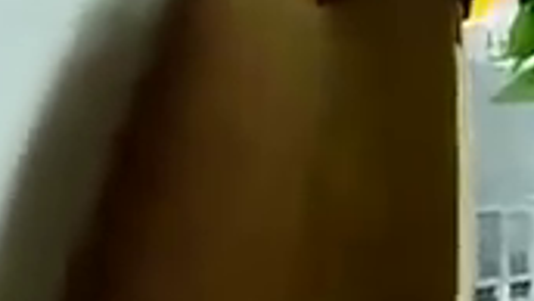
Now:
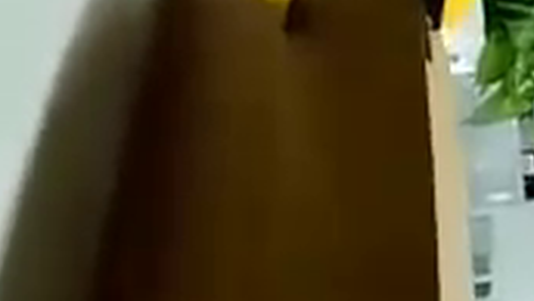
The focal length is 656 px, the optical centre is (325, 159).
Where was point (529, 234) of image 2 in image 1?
out of view
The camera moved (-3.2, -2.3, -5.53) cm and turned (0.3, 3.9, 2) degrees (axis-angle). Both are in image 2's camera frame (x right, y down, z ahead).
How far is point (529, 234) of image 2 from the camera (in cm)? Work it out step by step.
Match in image 1: out of view, so can't triangulate
Depth by eye ≈ 520.3 cm
